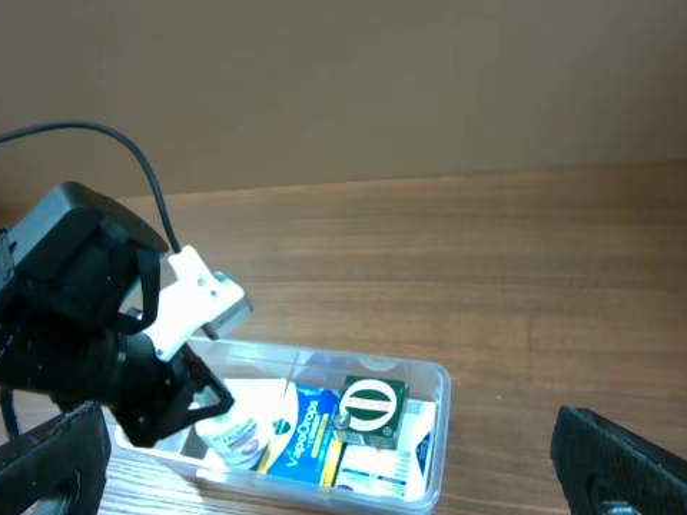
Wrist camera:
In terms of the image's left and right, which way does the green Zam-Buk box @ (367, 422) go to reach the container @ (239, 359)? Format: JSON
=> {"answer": "left"}
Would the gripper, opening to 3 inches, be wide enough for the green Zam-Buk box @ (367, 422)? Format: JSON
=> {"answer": true}
